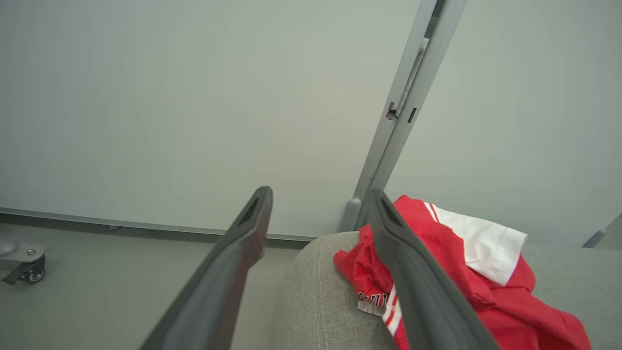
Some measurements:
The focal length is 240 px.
Prompt: Tell me the distance from the viewpoint to the spot at [57, 122]. In inches, please. Round it.
Response: 19 in.

Prompt: Is the spot at [188, 148] at a shallower depth than the spot at [399, 249]?
Response: No.

Prompt: How far off is the spot at [88, 49] from whoever took this picture in inches? Round it.
Response: 16 in.

Prompt: Camera-wise, the spot at [356, 316] or the spot at [354, 199], which is closer?
Response: The spot at [356, 316].

Prompt: Give me the depth of the spot at [504, 110]. In inches, please. Round it.
Response: 22 in.

